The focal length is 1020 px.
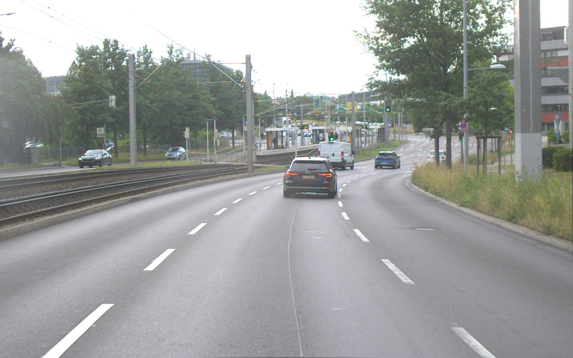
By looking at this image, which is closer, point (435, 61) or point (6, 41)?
point (435, 61)

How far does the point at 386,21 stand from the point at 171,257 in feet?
109

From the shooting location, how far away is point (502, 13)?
48.5 metres

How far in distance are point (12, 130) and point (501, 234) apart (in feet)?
206

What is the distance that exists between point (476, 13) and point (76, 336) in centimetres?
4076

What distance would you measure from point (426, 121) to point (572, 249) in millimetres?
46426

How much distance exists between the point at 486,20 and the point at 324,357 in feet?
129

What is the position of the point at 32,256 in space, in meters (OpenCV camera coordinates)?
(-3.63, 1.16, 14.73)

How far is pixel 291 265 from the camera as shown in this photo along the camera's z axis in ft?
46.7

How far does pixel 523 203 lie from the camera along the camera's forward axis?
22.8 m

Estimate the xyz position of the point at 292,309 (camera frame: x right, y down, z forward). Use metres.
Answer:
(0.08, 1.34, 10.31)

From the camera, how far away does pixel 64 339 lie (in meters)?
8.39

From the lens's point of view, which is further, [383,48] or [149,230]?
[383,48]

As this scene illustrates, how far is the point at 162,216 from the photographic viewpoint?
2361cm

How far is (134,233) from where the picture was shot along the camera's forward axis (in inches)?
747

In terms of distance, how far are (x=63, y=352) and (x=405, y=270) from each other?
266 inches

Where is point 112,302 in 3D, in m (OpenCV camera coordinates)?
(-1.76, 1.29, 10.48)

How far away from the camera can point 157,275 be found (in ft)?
42.0

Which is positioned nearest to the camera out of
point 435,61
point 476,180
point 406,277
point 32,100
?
point 406,277

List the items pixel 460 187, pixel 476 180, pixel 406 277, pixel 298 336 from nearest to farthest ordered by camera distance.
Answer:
1. pixel 298 336
2. pixel 406 277
3. pixel 476 180
4. pixel 460 187

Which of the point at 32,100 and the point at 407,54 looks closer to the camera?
the point at 407,54

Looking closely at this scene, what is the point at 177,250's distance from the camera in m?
16.0

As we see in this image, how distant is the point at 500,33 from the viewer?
152ft
